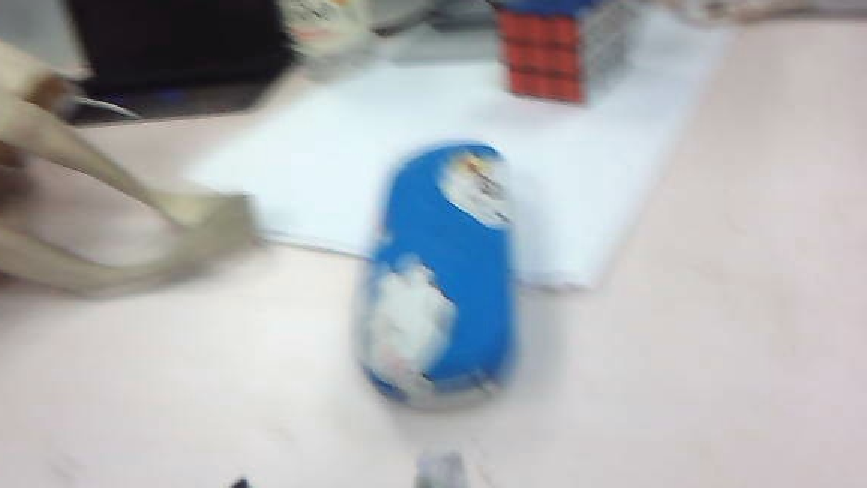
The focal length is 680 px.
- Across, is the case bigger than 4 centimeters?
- yes
